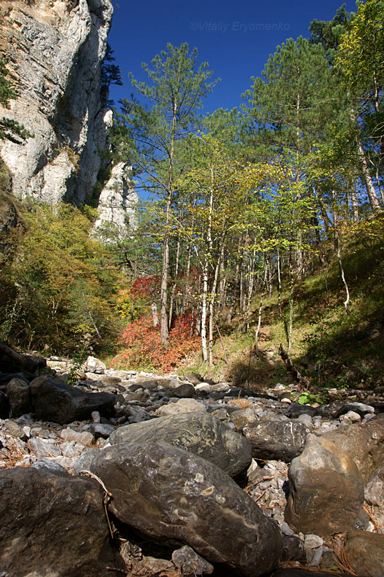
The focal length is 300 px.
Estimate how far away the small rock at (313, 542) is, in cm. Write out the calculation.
Opposite edges: (303, 542), (323, 542)
True span ≈ 16.0 cm
Span in pixels = 323 - 303 = 20 px
Depth = focal length × true span / span in pixels = 300 × 16.0 / 20 = 240.0 cm
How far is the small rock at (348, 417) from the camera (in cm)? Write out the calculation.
Opposite edges: (339, 418), (360, 415)
True span ≈ 34.4 cm
Span in pixels = √((360 - 339)² + (418 - 415)²) = 21 px
Depth = focal length × true span / span in pixels = 300 × 34.4 / 21 = 491.4 cm
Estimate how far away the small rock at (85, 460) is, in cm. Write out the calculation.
Opposite edges: (92, 447), (77, 474)
True span ≈ 28.8 cm
Span in pixels = √((92 - 77)² + (474 - 447)²) = 31 px
Depth = focal length × true span / span in pixels = 300 × 28.8 / 31 = 278.7 cm
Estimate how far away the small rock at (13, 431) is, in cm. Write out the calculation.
Opposite edges: (3, 423), (27, 437)
True span ≈ 30.4 cm
Span in pixels = √((27 - 3)² + (437 - 423)²) = 28 px
Depth = focal length × true span / span in pixels = 300 × 30.4 / 28 = 325.7 cm
